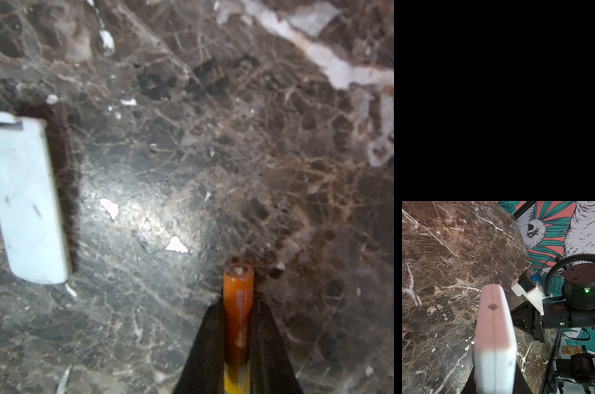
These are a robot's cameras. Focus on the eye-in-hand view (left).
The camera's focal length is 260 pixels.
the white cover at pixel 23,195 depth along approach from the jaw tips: 2 cm
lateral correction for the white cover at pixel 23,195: left
